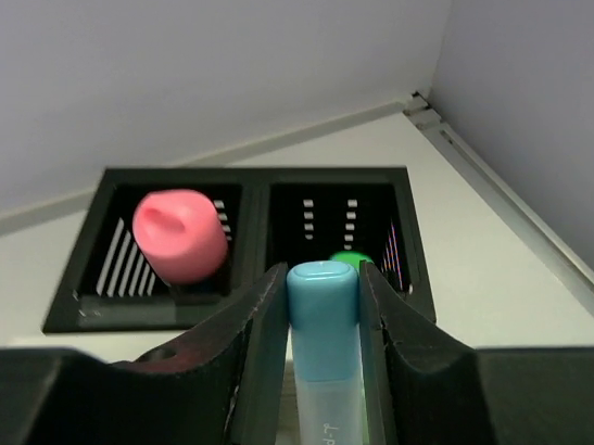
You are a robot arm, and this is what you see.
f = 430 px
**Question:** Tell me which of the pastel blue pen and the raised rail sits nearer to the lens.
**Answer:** the pastel blue pen

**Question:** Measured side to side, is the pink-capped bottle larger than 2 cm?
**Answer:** yes

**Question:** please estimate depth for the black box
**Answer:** 22.9 cm

